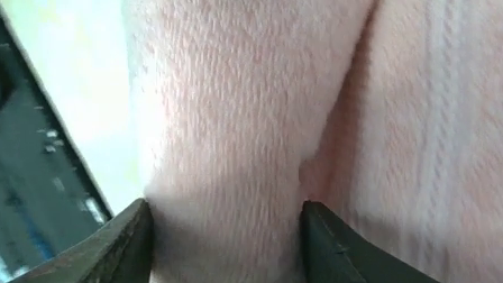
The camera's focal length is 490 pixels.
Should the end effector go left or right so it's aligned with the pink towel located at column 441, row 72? Right
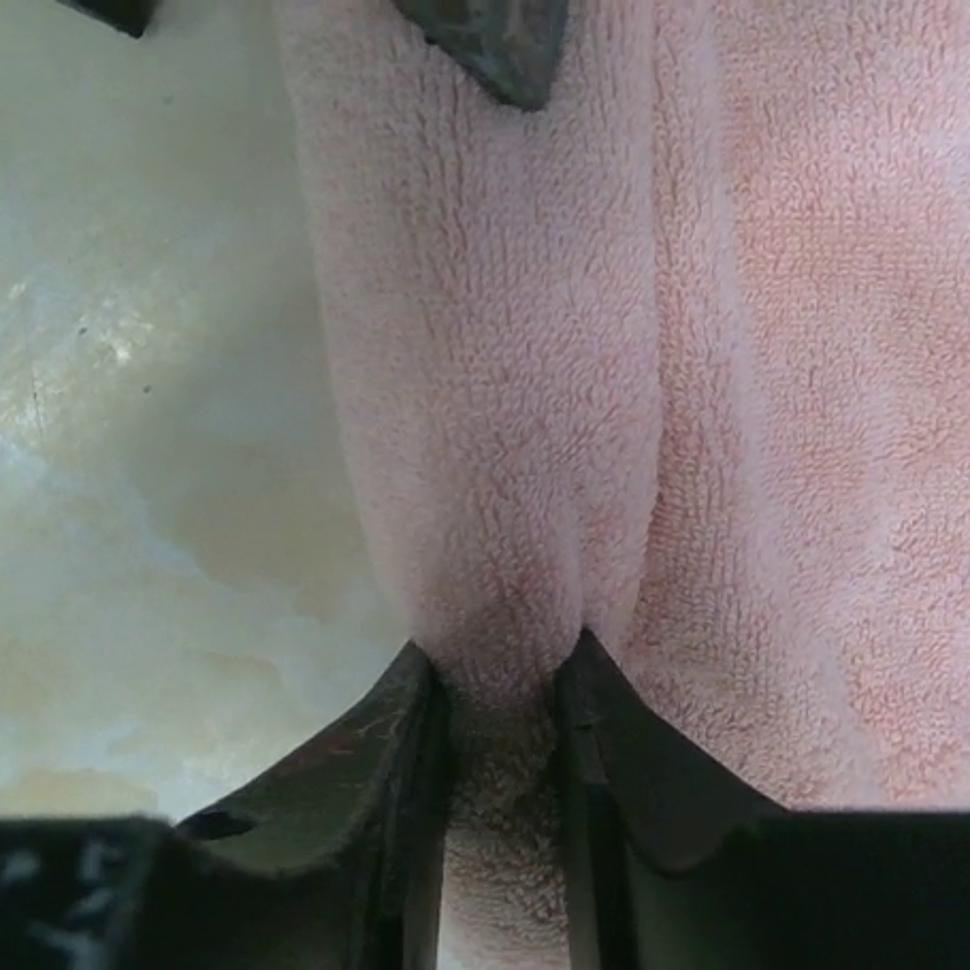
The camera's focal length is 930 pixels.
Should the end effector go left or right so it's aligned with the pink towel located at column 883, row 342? Right
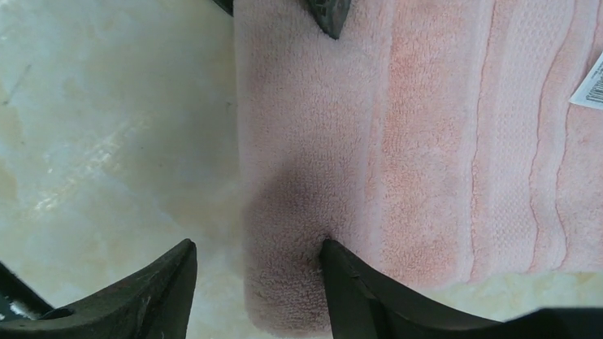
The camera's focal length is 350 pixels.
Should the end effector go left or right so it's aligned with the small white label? Right
